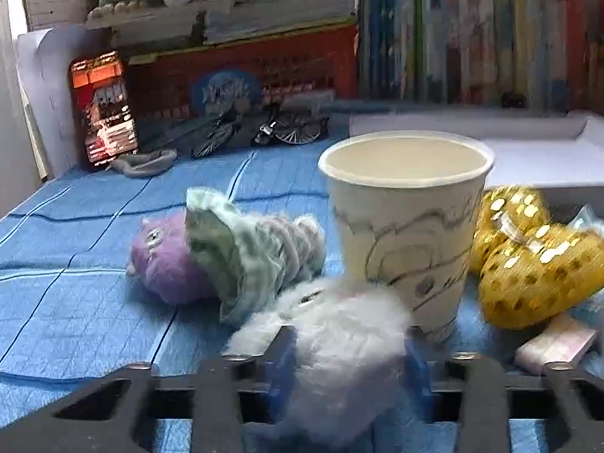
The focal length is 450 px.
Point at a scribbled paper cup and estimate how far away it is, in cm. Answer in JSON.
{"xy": [407, 223], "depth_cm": 17.4}
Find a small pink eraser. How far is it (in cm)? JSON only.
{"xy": [553, 342], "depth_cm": 18.7}
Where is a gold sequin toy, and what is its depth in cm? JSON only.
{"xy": [529, 259], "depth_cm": 20.7}
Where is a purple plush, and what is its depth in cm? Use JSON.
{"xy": [164, 264], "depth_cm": 23.8}
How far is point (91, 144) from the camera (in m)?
0.518
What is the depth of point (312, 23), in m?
0.544
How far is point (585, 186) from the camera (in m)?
0.289
